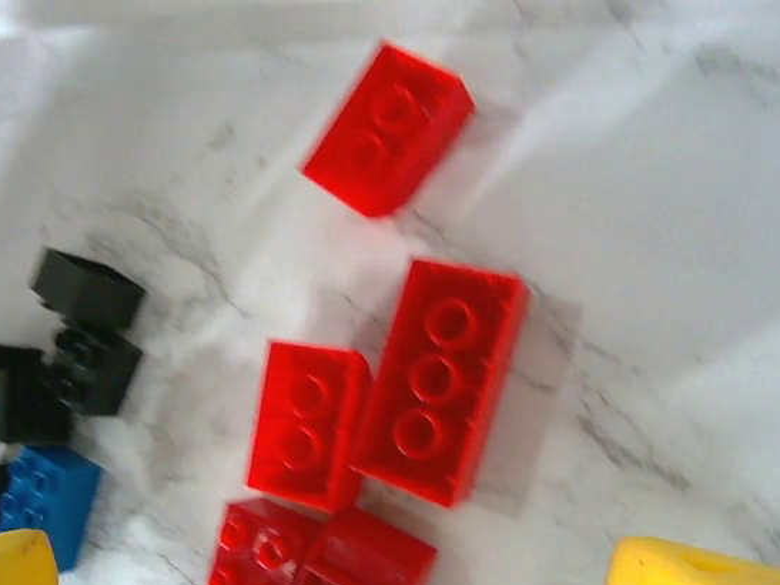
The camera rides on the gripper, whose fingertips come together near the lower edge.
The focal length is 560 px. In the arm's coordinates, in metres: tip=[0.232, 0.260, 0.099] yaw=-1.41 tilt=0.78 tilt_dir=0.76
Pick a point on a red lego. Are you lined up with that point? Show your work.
Red lego: pixel (408, 107)
Spot straight below the gripper: (472, 516)
Offset right in the image ≈ -0.006 m
Offset up in the image ≈ 0.120 m
Image right, in the arm's axes = (cos(yaw), sin(yaw)) = (cos(-1.41), sin(-1.41)) = (0.160, -0.987)
Image up, in the arm's axes = (-sin(yaw), cos(yaw)) = (0.987, 0.160)
Move = offset right × image right + offset up × image up = -0.006 × (0.160, -0.987) + 0.120 × (0.987, 0.160) = (0.117, 0.025) m
Goal = tip + move = (0.232, 0.260) + (0.117, 0.025) = (0.349, 0.285) m
Distance to move = √(0.117² + 0.025²) = 0.120 m
Lined up (within 0.02 m)? 0.120 ≥ 0.02, so no
